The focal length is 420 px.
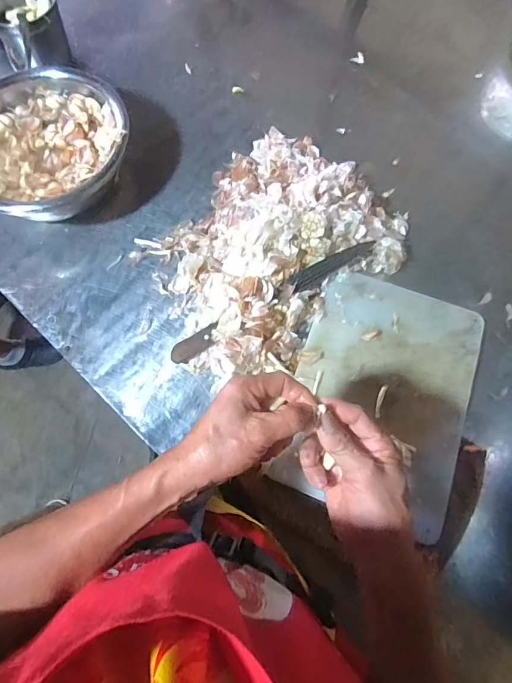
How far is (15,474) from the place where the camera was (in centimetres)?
129.7

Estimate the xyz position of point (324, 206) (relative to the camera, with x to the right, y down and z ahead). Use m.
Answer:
(0.106, -0.214, 0.672)

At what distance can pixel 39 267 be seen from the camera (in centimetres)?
67.8

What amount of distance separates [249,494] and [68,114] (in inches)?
26.60

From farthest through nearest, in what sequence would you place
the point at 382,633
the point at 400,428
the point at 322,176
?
the point at 322,176
the point at 400,428
the point at 382,633

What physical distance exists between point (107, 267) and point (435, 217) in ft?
1.88

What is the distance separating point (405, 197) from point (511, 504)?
1.656 feet

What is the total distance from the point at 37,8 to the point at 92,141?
352 millimetres

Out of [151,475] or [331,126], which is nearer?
[151,475]

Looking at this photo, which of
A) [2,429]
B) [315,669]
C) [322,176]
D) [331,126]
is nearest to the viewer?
[315,669]

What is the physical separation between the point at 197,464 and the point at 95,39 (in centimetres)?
94.4

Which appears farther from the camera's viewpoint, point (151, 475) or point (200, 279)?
point (200, 279)

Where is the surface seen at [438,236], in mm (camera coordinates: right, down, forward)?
(312, -184, 759)

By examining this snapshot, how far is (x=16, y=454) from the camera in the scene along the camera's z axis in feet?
4.27

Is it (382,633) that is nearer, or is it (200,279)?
(382,633)

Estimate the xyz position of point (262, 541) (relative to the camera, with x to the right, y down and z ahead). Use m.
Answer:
(0.004, 0.204, 0.447)

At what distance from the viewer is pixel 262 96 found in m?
0.82

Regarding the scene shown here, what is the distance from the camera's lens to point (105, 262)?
68.1 centimetres

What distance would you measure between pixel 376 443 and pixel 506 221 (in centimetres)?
55.6

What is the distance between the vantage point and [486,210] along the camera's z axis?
0.76 m

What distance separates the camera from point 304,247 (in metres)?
0.66

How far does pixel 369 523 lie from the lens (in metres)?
0.37

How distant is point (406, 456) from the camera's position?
592mm
